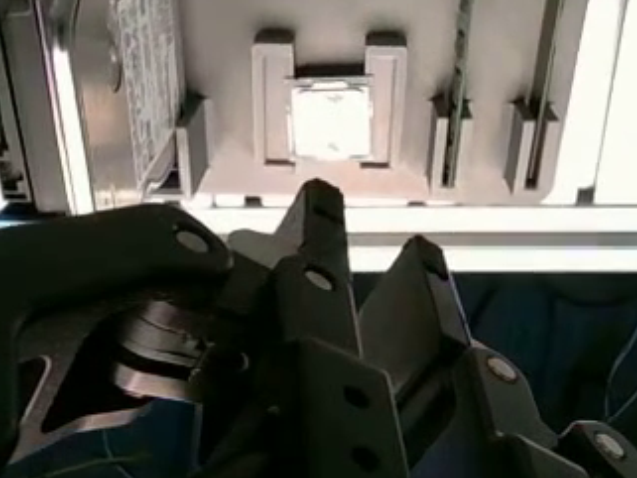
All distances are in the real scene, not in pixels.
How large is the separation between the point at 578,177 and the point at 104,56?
233mm

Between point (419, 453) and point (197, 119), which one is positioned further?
point (197, 119)

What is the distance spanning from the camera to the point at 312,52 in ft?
1.131

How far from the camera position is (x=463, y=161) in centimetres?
34.2

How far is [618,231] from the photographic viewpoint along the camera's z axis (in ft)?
1.274

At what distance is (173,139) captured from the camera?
327 mm

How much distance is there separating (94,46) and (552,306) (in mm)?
1247

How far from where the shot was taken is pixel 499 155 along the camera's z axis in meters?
0.361

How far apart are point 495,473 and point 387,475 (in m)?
0.021

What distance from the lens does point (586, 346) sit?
1.404 m

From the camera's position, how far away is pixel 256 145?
35.6 cm

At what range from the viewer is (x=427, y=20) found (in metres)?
0.337

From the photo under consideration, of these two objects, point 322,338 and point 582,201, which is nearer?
point 322,338

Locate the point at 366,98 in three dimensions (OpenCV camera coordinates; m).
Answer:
(0.020, -0.059, 0.342)

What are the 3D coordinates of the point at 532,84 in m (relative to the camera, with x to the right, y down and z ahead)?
(0.092, -0.066, 0.347)

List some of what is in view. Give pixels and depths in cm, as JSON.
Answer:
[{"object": "disk", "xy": [84, 66], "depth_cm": 21.9}]

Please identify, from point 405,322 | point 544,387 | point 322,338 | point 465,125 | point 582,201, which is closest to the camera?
point 322,338

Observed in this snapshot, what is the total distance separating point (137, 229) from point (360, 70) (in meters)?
0.252
